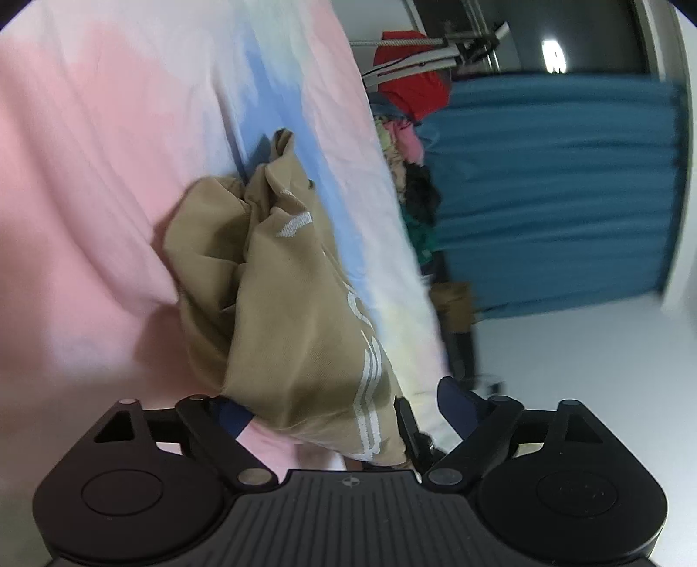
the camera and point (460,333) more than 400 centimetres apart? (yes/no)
No
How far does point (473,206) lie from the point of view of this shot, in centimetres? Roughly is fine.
166 centimetres
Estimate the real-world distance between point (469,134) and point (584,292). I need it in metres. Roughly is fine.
1.30 metres
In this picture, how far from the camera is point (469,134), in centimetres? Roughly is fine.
139 centimetres
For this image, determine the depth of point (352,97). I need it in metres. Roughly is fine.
0.44 metres
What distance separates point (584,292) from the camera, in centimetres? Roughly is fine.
177 centimetres
